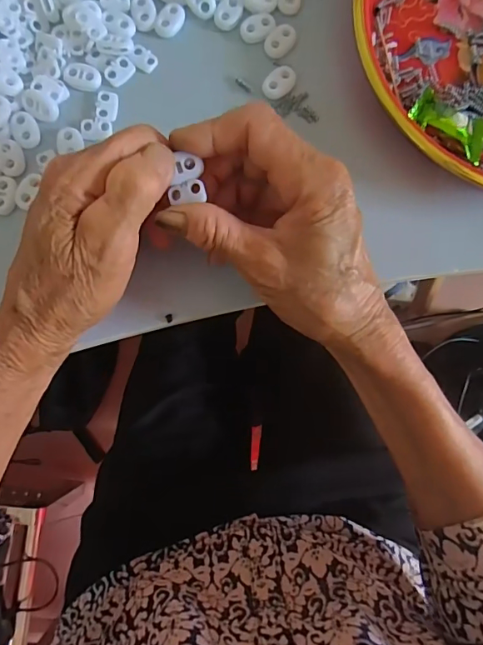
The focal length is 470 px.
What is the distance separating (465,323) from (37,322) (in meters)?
0.704

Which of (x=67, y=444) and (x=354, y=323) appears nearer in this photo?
(x=354, y=323)

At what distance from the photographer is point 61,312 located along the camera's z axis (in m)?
0.209

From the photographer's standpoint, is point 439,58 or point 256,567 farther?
point 256,567

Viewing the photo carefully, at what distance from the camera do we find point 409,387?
23.1 cm

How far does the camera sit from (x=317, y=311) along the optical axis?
21.5 cm

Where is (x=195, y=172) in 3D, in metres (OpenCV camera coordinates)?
(-0.022, -0.071, 0.221)

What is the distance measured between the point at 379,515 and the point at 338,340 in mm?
238

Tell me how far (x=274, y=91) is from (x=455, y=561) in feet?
0.953

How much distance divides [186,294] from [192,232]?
0.177 ft

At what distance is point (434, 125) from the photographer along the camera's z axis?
0.265 m

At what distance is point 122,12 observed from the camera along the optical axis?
0.284 m

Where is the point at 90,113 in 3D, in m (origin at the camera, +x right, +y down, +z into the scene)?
(-0.091, -0.125, 0.280)

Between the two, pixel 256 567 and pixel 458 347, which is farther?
pixel 458 347

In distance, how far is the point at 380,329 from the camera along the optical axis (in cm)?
22.5

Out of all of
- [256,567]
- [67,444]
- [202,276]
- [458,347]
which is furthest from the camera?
[67,444]

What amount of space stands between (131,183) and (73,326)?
6.9cm

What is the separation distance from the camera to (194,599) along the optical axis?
0.297 m

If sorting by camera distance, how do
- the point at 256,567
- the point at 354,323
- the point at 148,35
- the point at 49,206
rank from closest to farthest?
1. the point at 49,206
2. the point at 354,323
3. the point at 148,35
4. the point at 256,567

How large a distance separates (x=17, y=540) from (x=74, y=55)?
2.314 feet

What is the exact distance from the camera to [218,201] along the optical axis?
0.241 meters

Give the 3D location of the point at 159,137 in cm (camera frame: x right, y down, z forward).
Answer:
(-3.8, -8.5, 21.6)

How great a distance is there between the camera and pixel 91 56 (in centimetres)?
28.5
